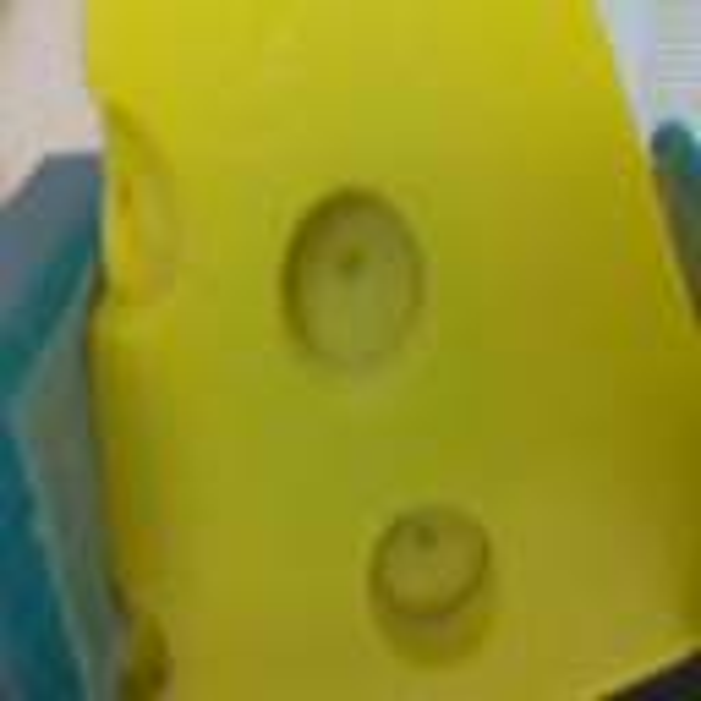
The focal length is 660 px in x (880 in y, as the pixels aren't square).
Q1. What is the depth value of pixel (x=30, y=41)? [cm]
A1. Around 21.6 centimeters.

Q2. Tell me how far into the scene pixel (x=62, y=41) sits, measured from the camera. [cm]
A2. I'd estimate 21.7 centimeters.

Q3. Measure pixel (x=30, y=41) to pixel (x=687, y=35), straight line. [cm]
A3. Close to 22.3 centimeters.

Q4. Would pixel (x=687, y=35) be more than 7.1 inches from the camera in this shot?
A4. yes

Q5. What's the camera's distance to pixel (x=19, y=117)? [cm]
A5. Roughly 22.5 centimeters.

